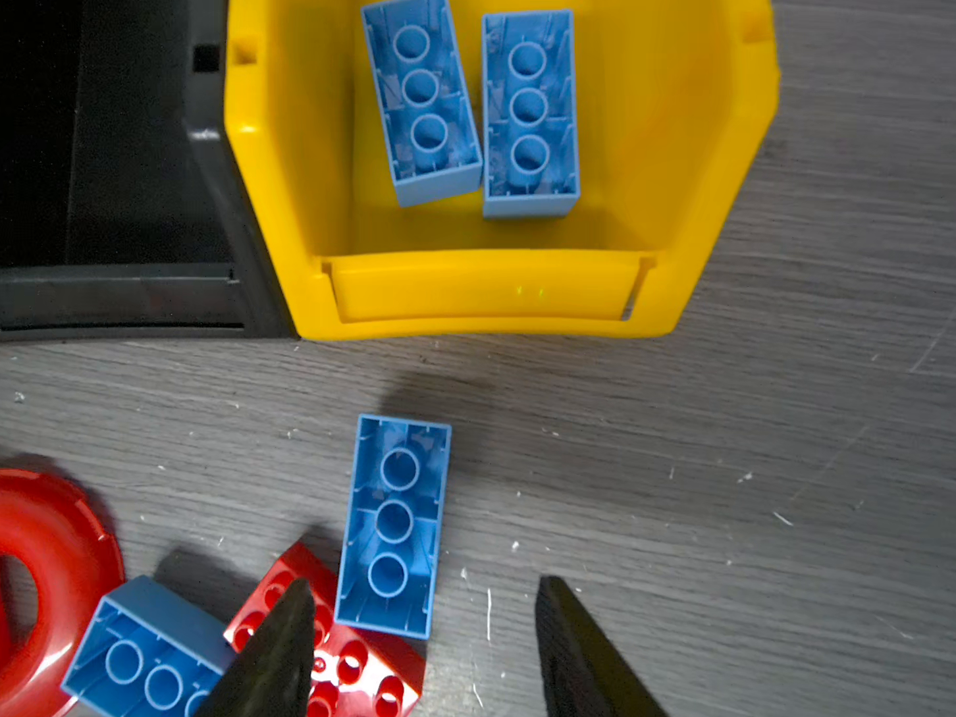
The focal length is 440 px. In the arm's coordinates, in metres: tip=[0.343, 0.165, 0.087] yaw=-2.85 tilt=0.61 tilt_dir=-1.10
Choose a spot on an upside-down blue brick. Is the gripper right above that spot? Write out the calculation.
Upside-down blue brick: pixel (396, 526)
Where the gripper would land: (451, 515)
Gap right in the picture ~ -0.017 m
Gap up in the picture ~ 0.001 m
Picture right, in the arm's axes = (cos(yaw), sin(yaw)) = (cos(-2.85), sin(-2.85)) = (-0.958, -0.287)
Picture up, in the arm's axes = (-sin(yaw), cos(yaw)) = (0.287, -0.958)
Move = gap right * picture right + gap up * picture up = -0.017 * (-0.958, -0.287) + 0.001 * (0.287, -0.958) = (0.017, 0.004) m
Target = tip + move = (0.343, 0.165) + (0.017, 0.004) = (0.360, 0.169) m
Distance to move = sqrt(0.017**2 + 0.004**2) = 0.017 m
Lined up (within 0.02 m)? 0.017 < 0.02, so yes
